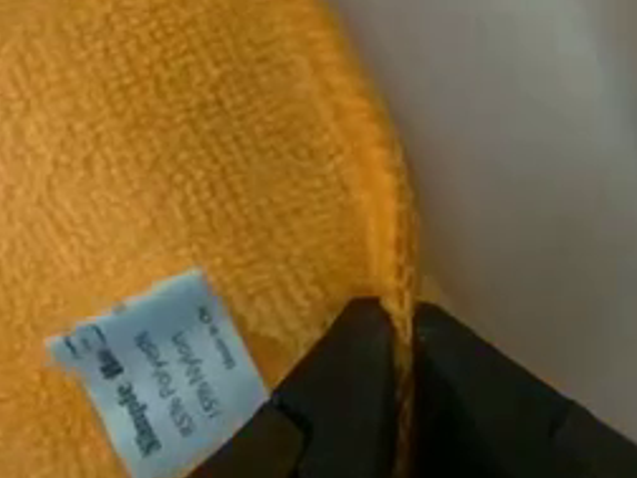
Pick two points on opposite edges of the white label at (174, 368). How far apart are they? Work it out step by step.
True size ~ 2.4 cm
Opposite edges: (99, 418), (234, 329)
Size in pixels = sqrt((234 - 99)**2 + (418 - 329)**2) = 162 px
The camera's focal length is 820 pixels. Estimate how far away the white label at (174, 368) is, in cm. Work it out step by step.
Depth = focal length * true size / size in pixels = 820 * 2.4 / 162 = 12.1 cm
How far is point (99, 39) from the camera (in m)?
0.128
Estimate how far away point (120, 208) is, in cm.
12.4
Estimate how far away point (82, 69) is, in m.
0.128
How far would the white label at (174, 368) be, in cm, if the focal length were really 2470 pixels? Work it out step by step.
Depth = focal length * true size / size in pixels = 2470 * 2.4 / 162 = 36.6 cm
